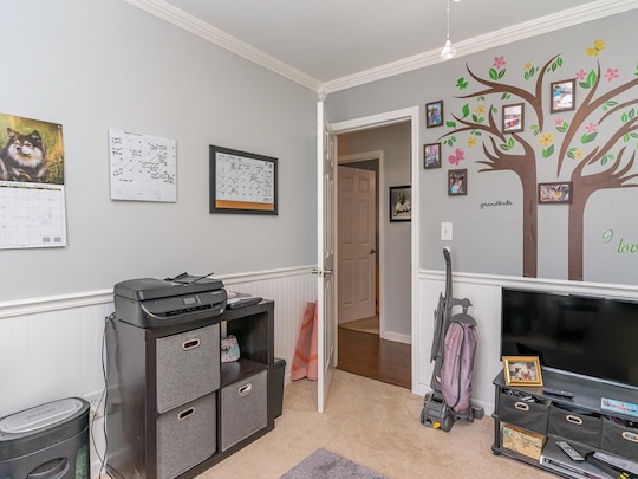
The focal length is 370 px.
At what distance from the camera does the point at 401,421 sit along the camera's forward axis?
239cm

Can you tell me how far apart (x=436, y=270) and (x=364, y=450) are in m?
1.29

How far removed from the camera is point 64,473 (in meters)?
1.57

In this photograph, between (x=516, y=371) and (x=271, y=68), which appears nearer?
(x=516, y=371)

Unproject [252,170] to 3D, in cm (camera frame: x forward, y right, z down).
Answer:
(270, -48, -50)

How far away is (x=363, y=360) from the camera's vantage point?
3558 mm

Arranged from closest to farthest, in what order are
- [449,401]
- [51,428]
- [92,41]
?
[51,428], [92,41], [449,401]

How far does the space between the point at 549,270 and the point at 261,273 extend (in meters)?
1.92

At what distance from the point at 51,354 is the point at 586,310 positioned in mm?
2695

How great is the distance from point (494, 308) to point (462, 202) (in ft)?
2.43

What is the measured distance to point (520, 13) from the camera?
217 centimetres

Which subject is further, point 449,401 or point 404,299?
point 404,299

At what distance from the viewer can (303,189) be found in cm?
315

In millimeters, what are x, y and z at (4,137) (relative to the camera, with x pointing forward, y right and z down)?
(1623, -1349, -436)

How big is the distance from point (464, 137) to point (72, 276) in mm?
2481

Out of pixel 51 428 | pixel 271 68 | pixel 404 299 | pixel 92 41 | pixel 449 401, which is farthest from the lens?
pixel 404 299

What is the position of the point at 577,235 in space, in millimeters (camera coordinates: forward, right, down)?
(2148, 1526, -21)

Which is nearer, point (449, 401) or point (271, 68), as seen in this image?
point (449, 401)

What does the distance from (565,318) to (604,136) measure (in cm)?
106

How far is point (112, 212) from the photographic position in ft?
6.46

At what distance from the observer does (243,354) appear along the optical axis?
7.92 feet

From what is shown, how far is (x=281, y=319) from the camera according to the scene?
2976mm

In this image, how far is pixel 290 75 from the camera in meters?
2.98
